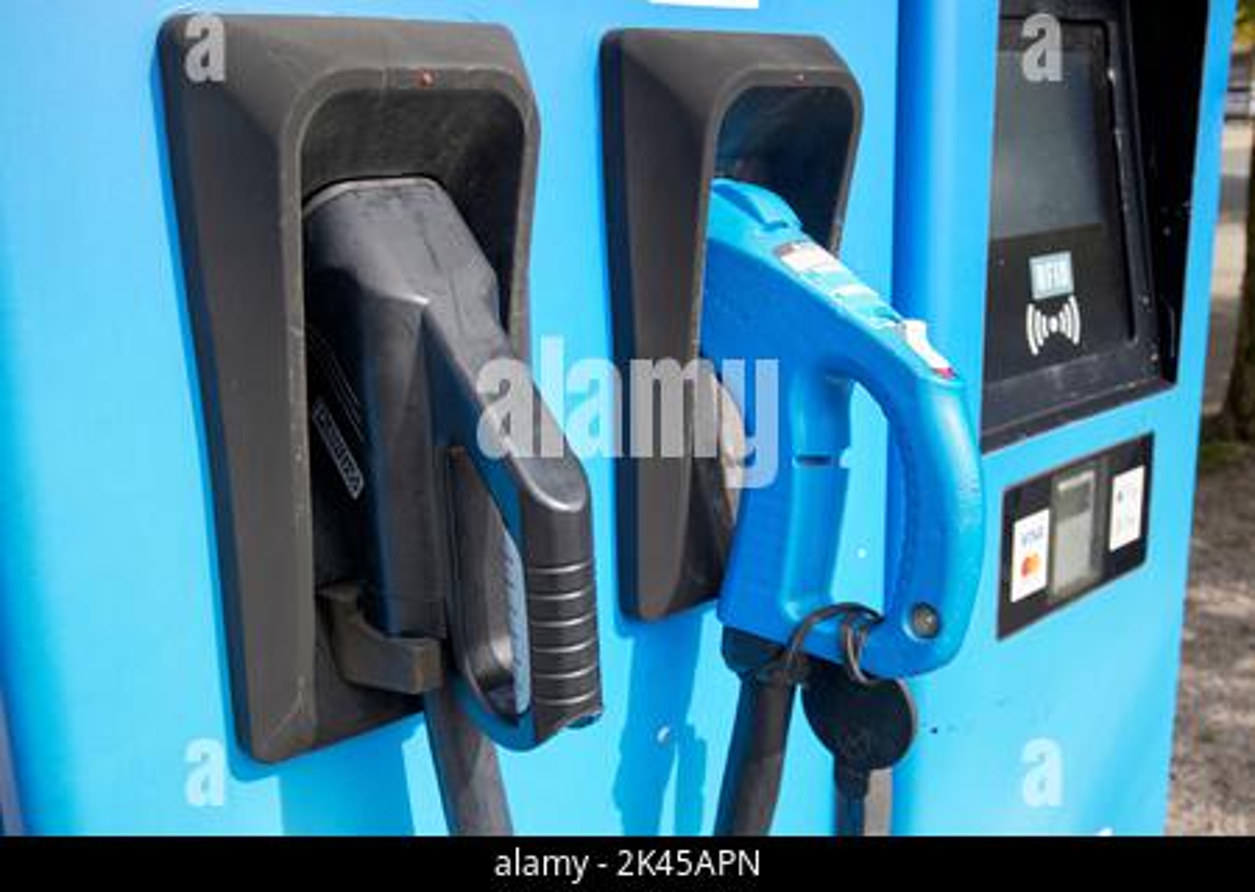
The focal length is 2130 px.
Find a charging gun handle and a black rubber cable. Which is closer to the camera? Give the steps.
Charging gun handle: at (534, 531), depth: about 85.2 cm
Black rubber cable: at (757, 759), depth: about 106.0 cm
Compare the depths: 85.2 < 106.0
Answer: charging gun handle
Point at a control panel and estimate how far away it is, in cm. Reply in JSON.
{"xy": [1072, 533], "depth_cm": 131.0}
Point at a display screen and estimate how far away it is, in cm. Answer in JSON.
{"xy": [1055, 210], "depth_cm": 128.0}
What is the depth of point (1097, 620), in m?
1.346
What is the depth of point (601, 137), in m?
0.975
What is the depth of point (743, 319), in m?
1.014
